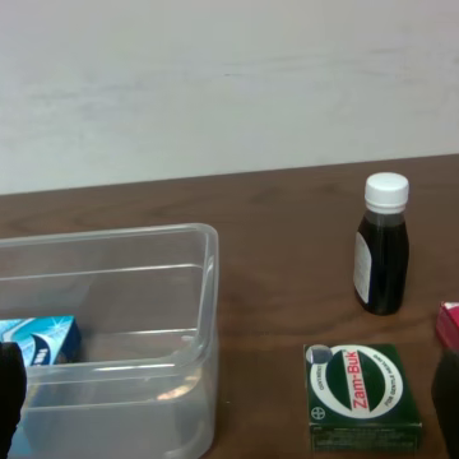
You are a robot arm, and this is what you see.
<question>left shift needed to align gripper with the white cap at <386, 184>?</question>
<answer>no</answer>
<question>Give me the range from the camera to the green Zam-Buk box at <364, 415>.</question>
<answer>The camera sees the green Zam-Buk box at <364, 415> at a depth of 0.238 metres.</answer>
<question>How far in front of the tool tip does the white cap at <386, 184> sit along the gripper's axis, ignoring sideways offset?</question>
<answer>Projected onto the approach axis, the distance from the fingertips to the white cap at <386, 184> comes to 0.204 metres.</answer>
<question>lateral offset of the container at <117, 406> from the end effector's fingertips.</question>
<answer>The off-center distance of the container at <117, 406> from the gripper centerline is 0.055 metres left.</answer>
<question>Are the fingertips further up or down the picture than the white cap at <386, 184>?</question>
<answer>In the picture, the fingertips appear further down.</answer>
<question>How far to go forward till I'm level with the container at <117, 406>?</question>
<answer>Projected onto the approach axis, the distance from the fingertips to the container at <117, 406> comes to 0.077 metres.</answer>
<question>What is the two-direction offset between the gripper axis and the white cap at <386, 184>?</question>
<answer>The alignment correction needed for the white cap at <386, 184> in the tool frame is 0.110 metres right and 0.021 metres down.</answer>
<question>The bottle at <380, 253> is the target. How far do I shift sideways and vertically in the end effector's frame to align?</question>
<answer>The alignment correction needed for the bottle at <380, 253> in the tool frame is 0.113 metres right and 0.075 metres down.</answer>
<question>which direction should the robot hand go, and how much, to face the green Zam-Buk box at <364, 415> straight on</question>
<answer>Aligning the claw with the green Zam-Buk box at <364, 415> in the gripper frame takes 0.078 metres right and 0.126 metres down.</answer>
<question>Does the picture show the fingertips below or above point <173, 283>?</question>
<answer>In the picture, the fingertips are below point <173, 283>.</answer>
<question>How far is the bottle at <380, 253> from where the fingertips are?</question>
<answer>Straight-line range from the fingertips to the bottle at <380, 253>: 0.244 metres.</answer>
